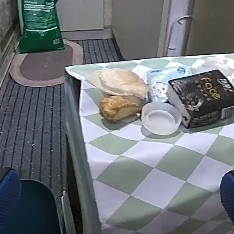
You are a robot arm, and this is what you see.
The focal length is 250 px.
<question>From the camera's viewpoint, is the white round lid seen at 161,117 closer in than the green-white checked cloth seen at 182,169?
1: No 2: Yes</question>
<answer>1: No</answer>
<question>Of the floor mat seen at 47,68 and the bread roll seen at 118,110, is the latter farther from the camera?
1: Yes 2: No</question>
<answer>2: No</answer>
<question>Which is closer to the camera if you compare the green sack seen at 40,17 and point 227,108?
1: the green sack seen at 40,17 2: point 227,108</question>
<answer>2: point 227,108</answer>
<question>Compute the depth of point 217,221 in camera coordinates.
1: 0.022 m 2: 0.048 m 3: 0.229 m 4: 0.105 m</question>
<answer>3: 0.229 m</answer>
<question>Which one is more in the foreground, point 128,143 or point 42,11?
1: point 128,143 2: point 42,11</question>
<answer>1: point 128,143</answer>
